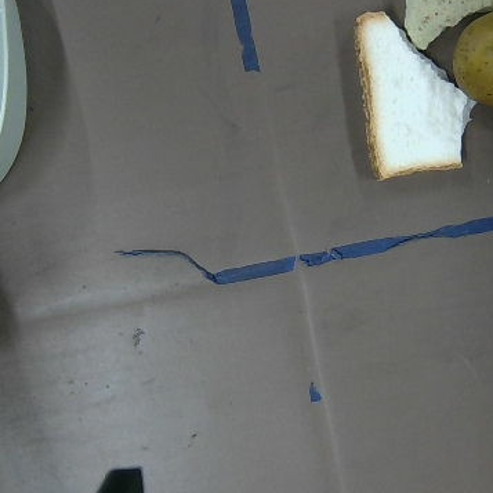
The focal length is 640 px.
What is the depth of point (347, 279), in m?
0.45
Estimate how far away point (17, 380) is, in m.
0.46
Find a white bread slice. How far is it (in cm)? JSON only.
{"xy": [417, 112], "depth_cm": 42.5}
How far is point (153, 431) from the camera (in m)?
0.47
